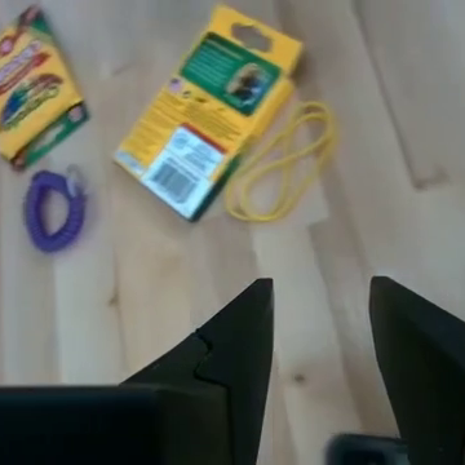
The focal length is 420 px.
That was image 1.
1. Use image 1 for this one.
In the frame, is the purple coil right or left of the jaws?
Left
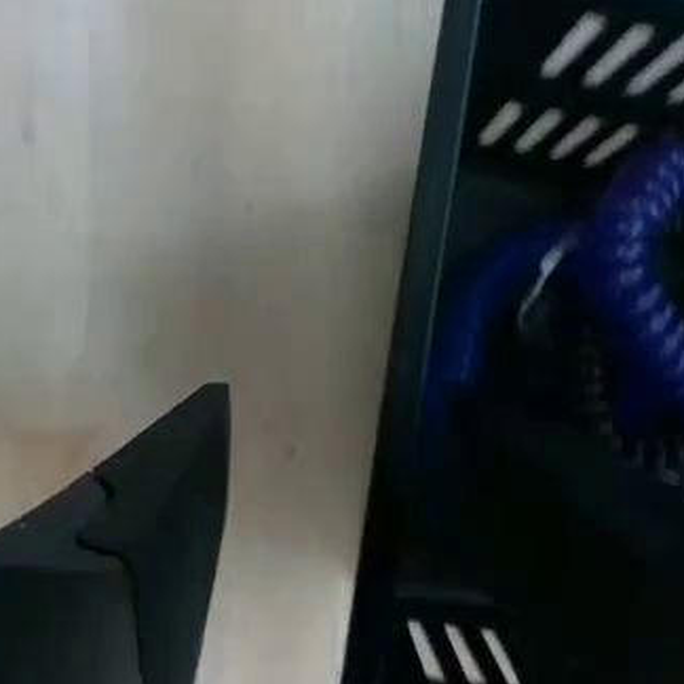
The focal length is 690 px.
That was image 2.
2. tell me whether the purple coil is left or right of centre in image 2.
Right
